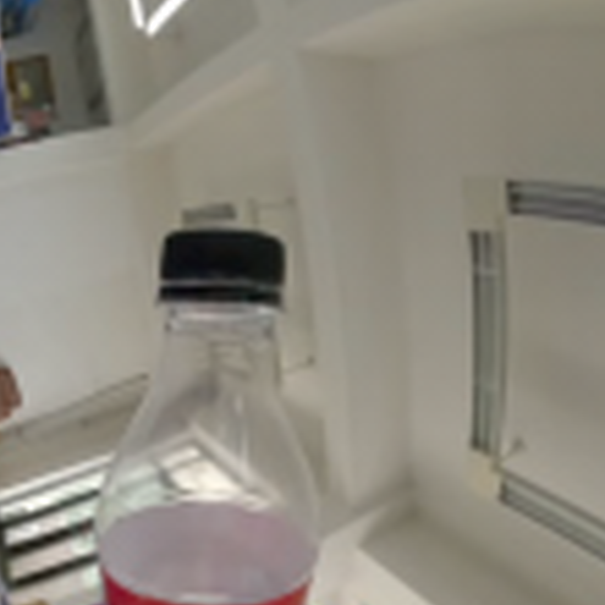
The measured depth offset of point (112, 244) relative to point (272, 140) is 1.75m.
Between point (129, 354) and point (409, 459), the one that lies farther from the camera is point (129, 354).
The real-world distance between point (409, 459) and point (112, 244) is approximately 4.46m.
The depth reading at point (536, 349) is 2.50m.
